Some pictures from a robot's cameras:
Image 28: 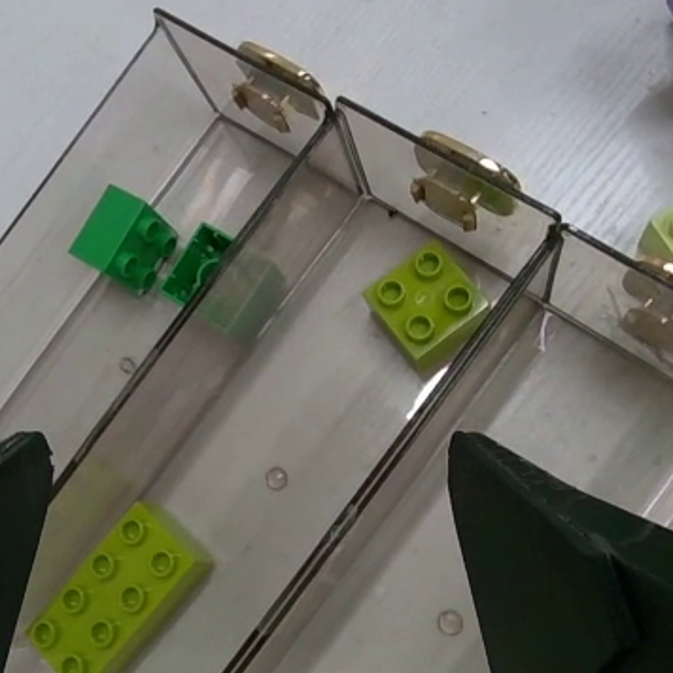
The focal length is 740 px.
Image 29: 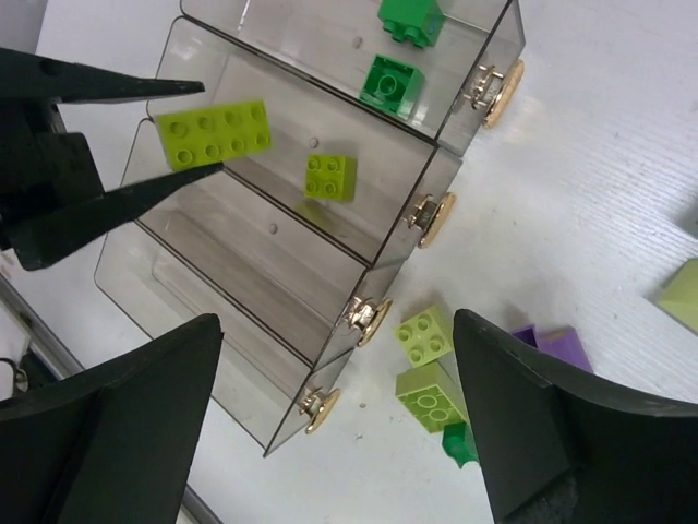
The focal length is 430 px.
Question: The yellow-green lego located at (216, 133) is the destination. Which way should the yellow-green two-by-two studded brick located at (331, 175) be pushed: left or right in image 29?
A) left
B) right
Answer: A

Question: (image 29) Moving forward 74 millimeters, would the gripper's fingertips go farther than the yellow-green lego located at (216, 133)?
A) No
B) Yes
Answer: A

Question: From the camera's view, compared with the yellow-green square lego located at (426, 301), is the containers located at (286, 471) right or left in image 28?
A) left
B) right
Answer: A

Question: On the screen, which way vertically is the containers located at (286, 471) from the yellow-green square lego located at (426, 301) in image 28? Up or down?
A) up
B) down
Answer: B

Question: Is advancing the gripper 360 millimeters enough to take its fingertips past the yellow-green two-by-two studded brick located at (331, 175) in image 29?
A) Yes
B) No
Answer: A

